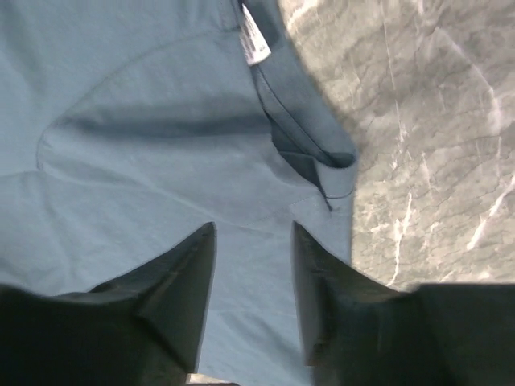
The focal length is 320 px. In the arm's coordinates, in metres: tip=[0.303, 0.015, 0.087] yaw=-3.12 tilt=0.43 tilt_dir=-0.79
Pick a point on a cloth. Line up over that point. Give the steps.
Cloth: at (143, 133)
Going straight down, the gripper lands at: (290, 162)
Error right in the picture ≈ -0.113 m
Error up in the picture ≈ 0.006 m
Picture right, in the arm's axes = (cos(yaw), sin(yaw)) = (cos(-3.12), sin(-3.12)) = (-1.000, -0.022)
Picture up, in the arm's axes = (-sin(yaw), cos(yaw)) = (0.022, -1.000)
Move = error right × picture right + error up × picture up = -0.113 × (-1.000, -0.022) + 0.006 × (0.022, -1.000) = (0.113, -0.004) m
Goal = tip + move = (0.303, 0.015) + (0.113, -0.004) = (0.416, 0.011) m
Length of the move = √(0.113² + (-0.004)²) = 0.113 m
Lined up before the move (within 0.02 m)? 0.113 ≥ 0.02, so no
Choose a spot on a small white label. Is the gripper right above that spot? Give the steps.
Small white label: at (256, 50)
Going straight down, the gripper lands at: (290, 162)
Error right in the picture ≈ -0.023 m
Error up in the picture ≈ 0.068 m
Picture right, in the arm's axes = (cos(yaw), sin(yaw)) = (cos(-3.12), sin(-3.12)) = (-1.000, -0.022)
Picture up, in the arm's axes = (-sin(yaw), cos(yaw)) = (0.022, -1.000)
Move = error right × picture right + error up × picture up = -0.023 × (-1.000, -0.022) + 0.068 × (0.022, -1.000) = (0.024, -0.067) m
Goal = tip + move = (0.303, 0.015) + (0.024, -0.067) = (0.327, -0.052) m
Length of the move = √(0.024² + (-0.067)²) = 0.071 m
Lined up (within 0.02 m)? 0.071 ≥ 0.02, so no
